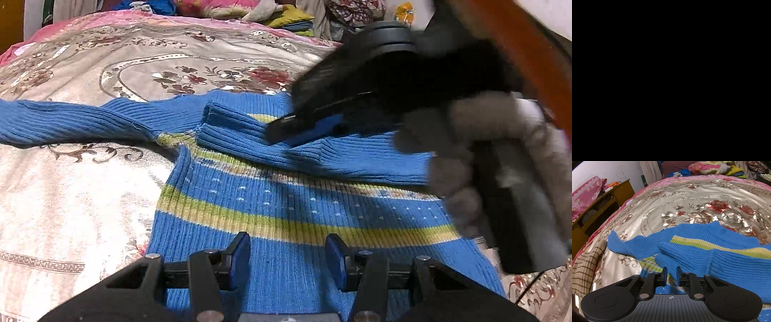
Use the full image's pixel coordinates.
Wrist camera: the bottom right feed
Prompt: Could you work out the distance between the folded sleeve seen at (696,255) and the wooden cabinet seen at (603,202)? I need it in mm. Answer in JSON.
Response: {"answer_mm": 1310}

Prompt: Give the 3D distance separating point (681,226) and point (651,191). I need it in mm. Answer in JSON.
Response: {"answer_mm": 676}

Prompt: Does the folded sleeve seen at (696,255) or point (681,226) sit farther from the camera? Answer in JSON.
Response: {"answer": "point (681,226)"}

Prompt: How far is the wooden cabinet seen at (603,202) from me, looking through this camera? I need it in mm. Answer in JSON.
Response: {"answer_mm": 866}

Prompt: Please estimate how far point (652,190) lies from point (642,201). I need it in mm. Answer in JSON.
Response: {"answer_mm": 263}

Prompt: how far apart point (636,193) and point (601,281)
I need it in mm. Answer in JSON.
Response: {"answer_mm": 944}

